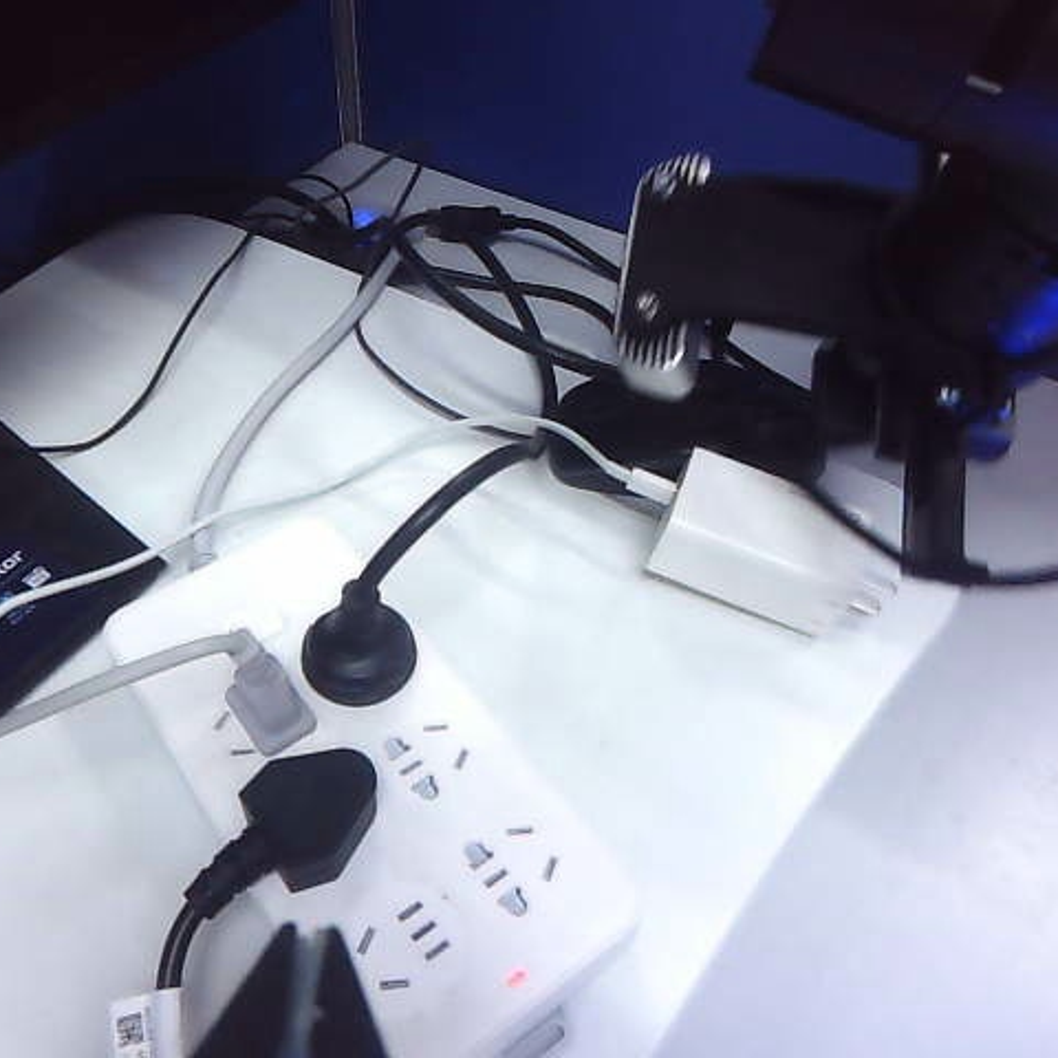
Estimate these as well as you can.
### Which side of the white plug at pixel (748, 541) is the socket not on, left or right?
Right

### If the photo is flipped horizontally, on which side of the white plug would the socket appear: left or right?
Right

